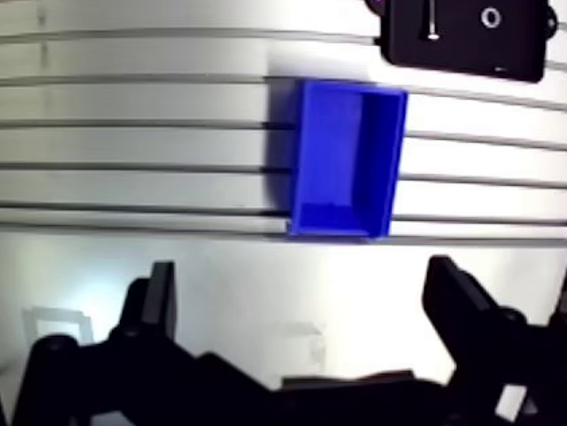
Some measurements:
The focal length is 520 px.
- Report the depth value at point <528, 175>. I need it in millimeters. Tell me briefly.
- Along the camera's viewing axis, point <528, 175> is 599 millimeters out.
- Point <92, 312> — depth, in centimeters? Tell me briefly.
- Along the camera's viewing axis, point <92, 312> is 60.4 centimeters out.
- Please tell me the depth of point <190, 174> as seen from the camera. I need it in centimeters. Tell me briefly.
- From the lens, point <190, 174> is about 56.8 centimeters away.
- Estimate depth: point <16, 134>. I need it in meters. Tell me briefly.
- From where the picture was taken, point <16, 134> is about 0.534 meters away.
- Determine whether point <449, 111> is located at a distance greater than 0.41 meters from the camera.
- yes
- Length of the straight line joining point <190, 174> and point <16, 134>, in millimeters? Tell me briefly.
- The distance of point <190, 174> from point <16, 134> is about 211 millimeters.
